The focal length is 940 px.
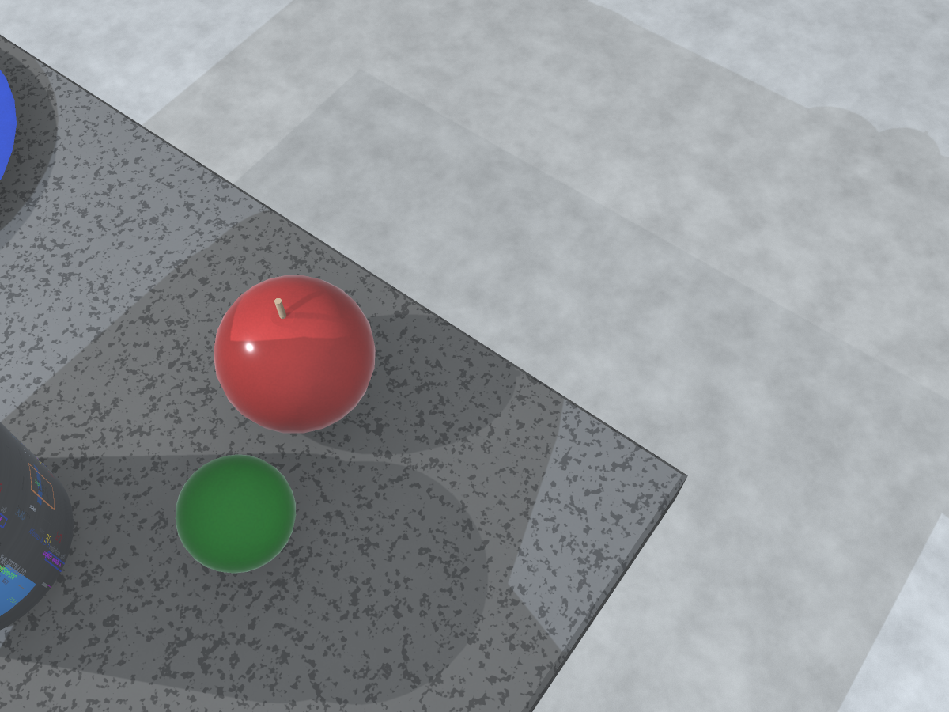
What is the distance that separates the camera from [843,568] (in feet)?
3.585

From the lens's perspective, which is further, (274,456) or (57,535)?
(274,456)

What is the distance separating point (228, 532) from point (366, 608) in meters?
0.061

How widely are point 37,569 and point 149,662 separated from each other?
0.170 feet

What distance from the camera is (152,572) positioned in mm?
357

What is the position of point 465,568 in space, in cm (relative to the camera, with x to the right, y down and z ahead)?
(-0.3, 8.0, 35.8)

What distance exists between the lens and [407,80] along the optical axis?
4.817 ft

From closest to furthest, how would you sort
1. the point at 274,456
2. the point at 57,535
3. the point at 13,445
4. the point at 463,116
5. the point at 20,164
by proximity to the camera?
1. the point at 13,445
2. the point at 57,535
3. the point at 274,456
4. the point at 20,164
5. the point at 463,116

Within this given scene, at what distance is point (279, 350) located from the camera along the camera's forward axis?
0.340 m

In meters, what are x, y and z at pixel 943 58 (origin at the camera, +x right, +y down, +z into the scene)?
(0.741, -0.469, 1.492)

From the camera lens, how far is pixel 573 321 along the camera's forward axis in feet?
4.117

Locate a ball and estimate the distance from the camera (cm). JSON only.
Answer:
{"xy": [235, 513], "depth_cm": 32.5}

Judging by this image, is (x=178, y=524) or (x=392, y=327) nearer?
(x=178, y=524)

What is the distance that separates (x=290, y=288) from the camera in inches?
13.91

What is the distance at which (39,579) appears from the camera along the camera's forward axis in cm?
33.8

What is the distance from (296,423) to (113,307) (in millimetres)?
120

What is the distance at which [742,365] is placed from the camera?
1.223 metres

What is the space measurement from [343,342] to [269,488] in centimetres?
5.9
